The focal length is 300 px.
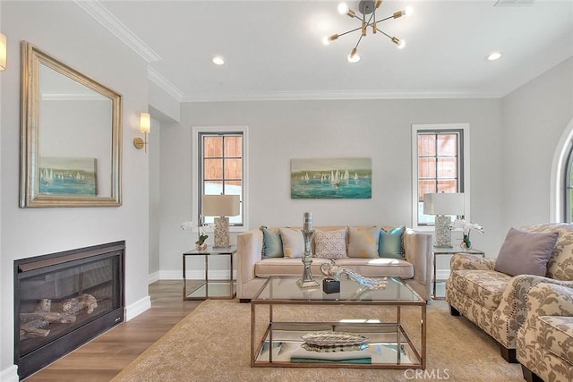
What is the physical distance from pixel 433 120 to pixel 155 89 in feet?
12.9

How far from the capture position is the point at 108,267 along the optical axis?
2.76 meters

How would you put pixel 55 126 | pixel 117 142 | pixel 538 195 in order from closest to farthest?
pixel 55 126 < pixel 117 142 < pixel 538 195

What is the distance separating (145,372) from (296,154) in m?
3.25

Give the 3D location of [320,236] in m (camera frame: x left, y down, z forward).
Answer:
(-0.43, 0.59, 3.86)

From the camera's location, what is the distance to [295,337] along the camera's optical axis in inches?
90.5

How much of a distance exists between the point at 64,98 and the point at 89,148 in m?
0.43

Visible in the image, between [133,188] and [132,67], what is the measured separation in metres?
1.24

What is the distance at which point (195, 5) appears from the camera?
2.43 metres

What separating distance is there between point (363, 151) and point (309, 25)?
2.18 metres

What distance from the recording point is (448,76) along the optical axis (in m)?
3.85

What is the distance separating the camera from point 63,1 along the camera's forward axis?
2248 millimetres

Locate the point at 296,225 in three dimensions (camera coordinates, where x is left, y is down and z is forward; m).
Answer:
(-0.15, 0.52, 4.41)

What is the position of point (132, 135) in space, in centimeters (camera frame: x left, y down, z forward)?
(159, -57, 306)

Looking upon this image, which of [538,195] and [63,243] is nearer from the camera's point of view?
[63,243]

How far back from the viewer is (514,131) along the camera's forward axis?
13.4 feet

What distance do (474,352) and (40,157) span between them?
3.40 meters

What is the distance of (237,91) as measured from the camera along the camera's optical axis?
4398 mm

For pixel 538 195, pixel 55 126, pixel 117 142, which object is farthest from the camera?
pixel 538 195

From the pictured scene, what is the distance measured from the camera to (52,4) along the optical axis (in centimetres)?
216

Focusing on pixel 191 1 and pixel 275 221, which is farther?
pixel 275 221

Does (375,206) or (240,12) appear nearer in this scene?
(240,12)

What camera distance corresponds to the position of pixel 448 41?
2.98 m
